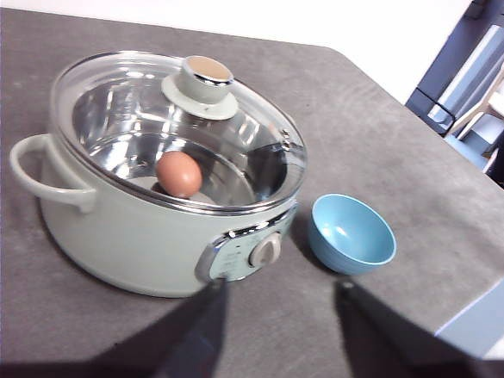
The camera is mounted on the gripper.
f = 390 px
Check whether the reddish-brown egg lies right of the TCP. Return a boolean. false
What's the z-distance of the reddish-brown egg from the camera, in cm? around 39.0 cm
